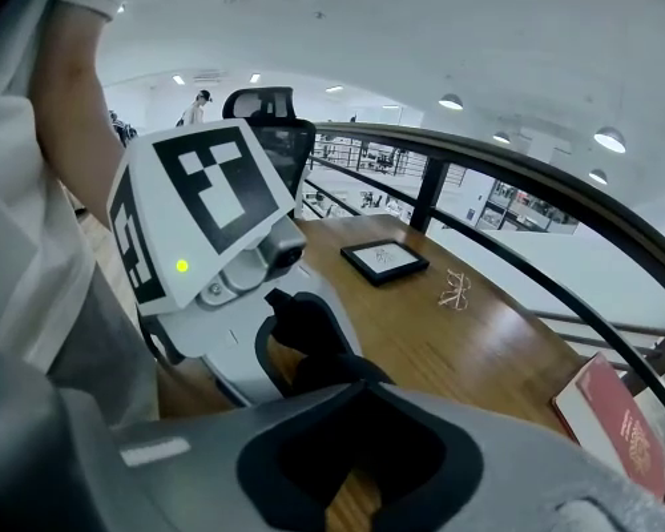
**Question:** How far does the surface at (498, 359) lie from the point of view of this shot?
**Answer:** Maybe 8.2 inches.

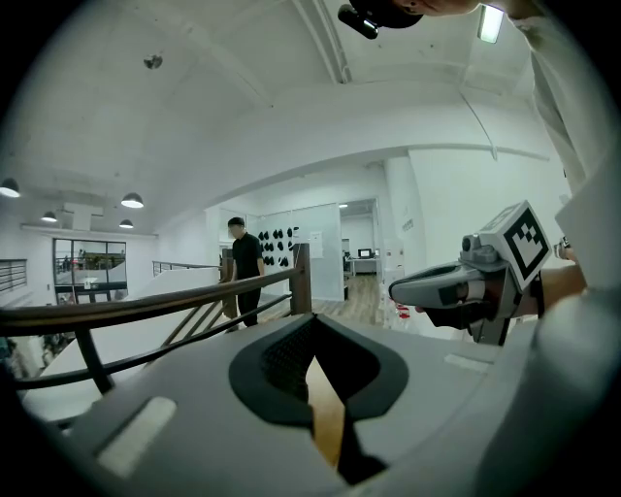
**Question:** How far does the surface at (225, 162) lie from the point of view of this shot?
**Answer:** Maybe 83.7 inches.

